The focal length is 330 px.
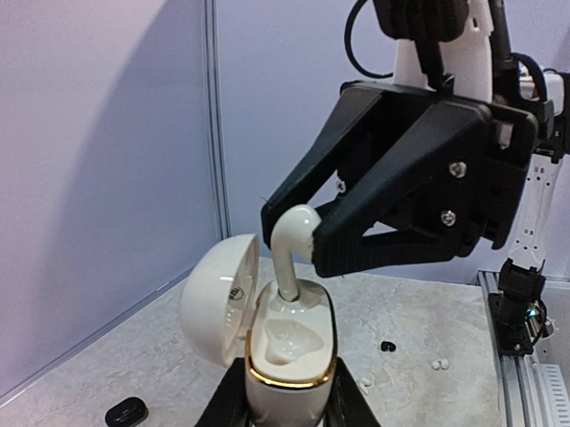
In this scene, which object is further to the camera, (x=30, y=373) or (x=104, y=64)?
(x=104, y=64)

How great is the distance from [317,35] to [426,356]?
731 millimetres

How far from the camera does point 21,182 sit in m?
0.419

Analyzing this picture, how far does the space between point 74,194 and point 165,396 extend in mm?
393

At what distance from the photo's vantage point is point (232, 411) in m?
0.067

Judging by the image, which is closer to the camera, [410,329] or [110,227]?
[410,329]

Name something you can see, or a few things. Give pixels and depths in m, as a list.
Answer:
- open charging case (288, 353): 0.073 m
- white earbud (290, 230): 0.095 m

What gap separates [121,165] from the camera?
24.54 inches

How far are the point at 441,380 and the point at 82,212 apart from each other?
695 millimetres

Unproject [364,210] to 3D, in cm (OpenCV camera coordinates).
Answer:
(2.3, -0.1, 9.1)

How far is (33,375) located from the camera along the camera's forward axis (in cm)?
41.8

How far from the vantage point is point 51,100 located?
44.8 centimetres

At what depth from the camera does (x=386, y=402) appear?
0.403 m

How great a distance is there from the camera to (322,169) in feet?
0.371

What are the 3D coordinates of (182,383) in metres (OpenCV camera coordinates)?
(-0.163, 0.272, 0.455)

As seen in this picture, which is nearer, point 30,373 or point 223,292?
point 223,292

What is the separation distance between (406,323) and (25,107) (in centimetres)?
78.9

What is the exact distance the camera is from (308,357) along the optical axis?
0.072m
